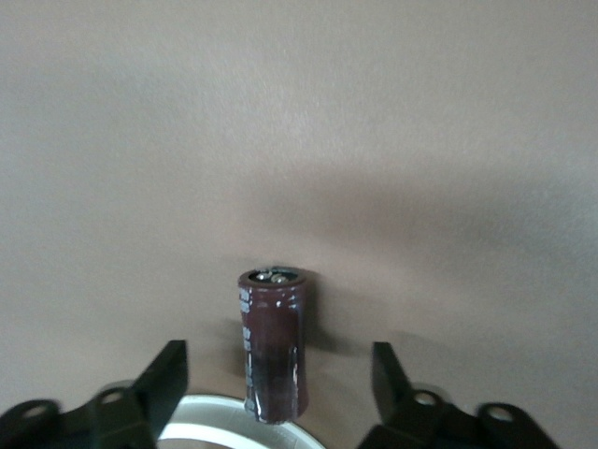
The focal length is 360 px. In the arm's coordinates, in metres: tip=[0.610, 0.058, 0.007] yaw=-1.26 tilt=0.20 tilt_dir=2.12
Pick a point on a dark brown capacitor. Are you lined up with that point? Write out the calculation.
Dark brown capacitor: pixel (275, 342)
Spot straight below the gripper: (279, 365)
Gap right in the image ≈ 0.002 m
Gap up in the image ≈ 0.017 m
Image right, in the arm's axes = (cos(yaw), sin(yaw)) = (cos(-1.26), sin(-1.26)) = (0.306, -0.952)
Image up, in the arm's axes = (-sin(yaw), cos(yaw)) = (0.952, 0.306)
Move = gap right × image right + gap up × image up = 0.002 × (0.306, -0.952) + 0.017 × (0.952, 0.306) = (0.017, 0.003) m
Target = tip + move = (0.610, 0.058) + (0.017, 0.003) = (0.627, 0.061) m
Distance to move = √(0.017² + 0.003²) = 0.017 m
Lined up (within 0.02 m)? 0.017 < 0.02, so yes
